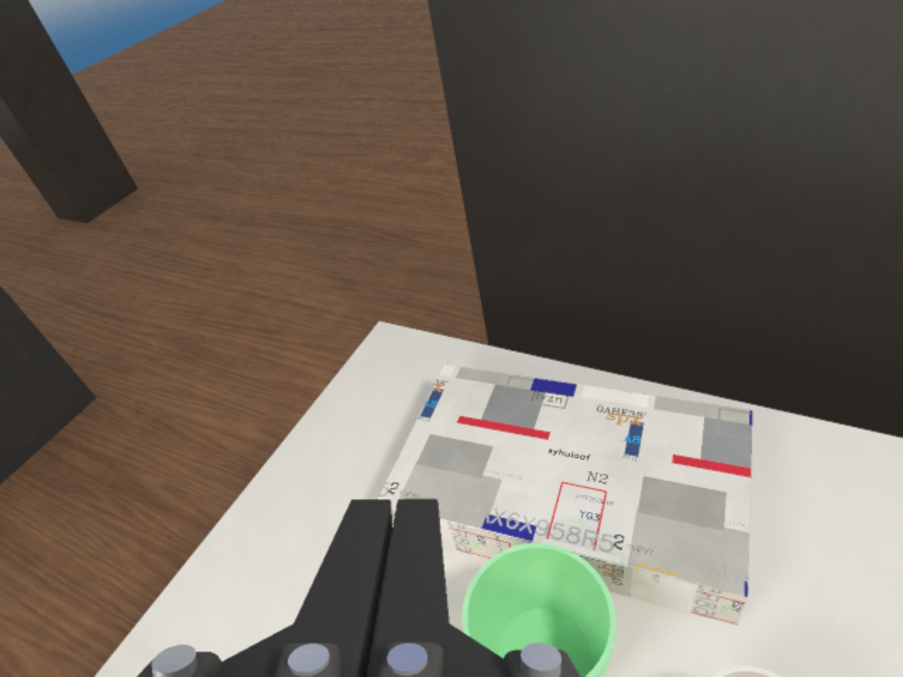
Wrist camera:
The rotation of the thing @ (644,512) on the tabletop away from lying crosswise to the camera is 20 degrees.
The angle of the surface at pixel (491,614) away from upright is 14 degrees.
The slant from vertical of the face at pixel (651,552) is 90 degrees.
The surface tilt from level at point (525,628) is 0 degrees.
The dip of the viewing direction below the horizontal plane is 42 degrees.
